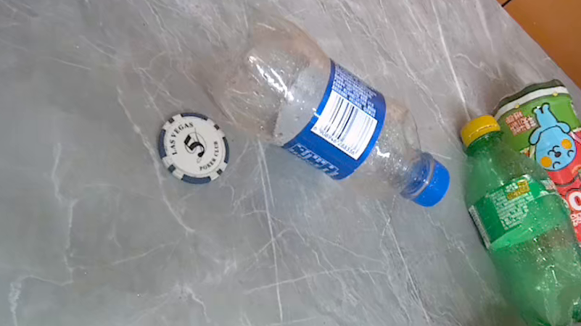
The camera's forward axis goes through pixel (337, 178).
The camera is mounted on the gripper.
With the camera at the origin and axes x forward, y right, z up, what are the coordinates of the green label in centimetres? -> [34.2, 13.6, -2.4]
Give the blue-labelled bottle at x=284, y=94's coordinates in the camera frame, in centimetres, with axes x forward, y right, z up. -> [25.6, -2.0, 4.0]
